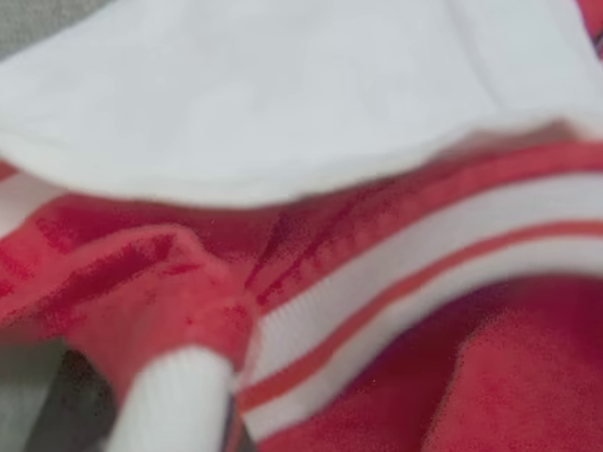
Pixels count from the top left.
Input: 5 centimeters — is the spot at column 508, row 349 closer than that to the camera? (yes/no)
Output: no
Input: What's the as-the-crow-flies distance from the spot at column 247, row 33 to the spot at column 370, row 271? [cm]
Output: 6.0 centimeters
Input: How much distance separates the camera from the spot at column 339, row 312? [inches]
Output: 3.5 inches
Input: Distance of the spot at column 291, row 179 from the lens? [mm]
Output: 97 millimeters
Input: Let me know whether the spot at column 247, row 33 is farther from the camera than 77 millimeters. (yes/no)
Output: yes
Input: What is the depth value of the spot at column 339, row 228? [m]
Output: 0.096 meters
